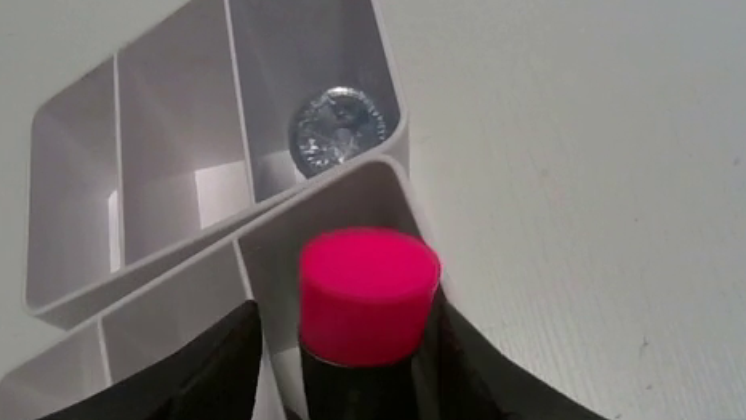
How far are you from the bright pink cap at (368,289)? Measure from the fingertips. Measure in centimeters. Leave out the unit.

3.8

